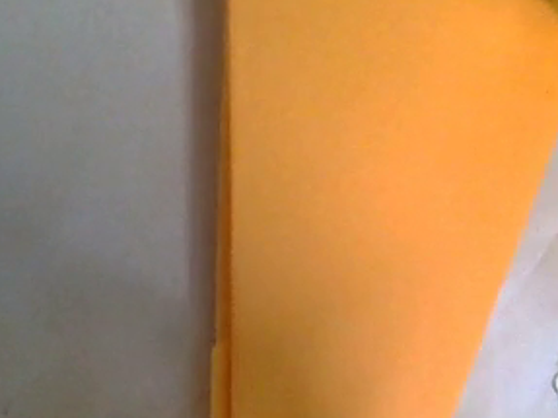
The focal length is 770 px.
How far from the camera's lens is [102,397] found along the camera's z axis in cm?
6.4

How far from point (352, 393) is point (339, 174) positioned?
25mm

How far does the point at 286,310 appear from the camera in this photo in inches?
2.87

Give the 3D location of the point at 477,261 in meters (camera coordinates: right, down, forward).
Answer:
(0.023, 0.006, 0.088)

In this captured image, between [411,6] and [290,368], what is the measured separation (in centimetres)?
3.6

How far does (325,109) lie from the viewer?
70 millimetres

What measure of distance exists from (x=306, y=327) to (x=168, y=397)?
15mm

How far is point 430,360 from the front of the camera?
0.09m

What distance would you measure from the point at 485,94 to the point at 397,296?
2.4cm

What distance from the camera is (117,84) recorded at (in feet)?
0.19

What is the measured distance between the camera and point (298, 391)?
7.7 cm

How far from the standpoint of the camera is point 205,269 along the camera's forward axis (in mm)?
67

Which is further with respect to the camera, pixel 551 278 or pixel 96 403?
pixel 551 278

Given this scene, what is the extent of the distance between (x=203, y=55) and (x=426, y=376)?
0.153 ft

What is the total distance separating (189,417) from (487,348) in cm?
4.3

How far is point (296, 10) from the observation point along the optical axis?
0.07 metres

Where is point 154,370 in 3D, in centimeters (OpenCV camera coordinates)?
(-1.1, 1.4, 6.7)

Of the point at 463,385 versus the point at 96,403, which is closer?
the point at 96,403

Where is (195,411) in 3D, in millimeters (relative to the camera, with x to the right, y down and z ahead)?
(-8, 19, 70)

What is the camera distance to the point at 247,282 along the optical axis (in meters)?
0.07
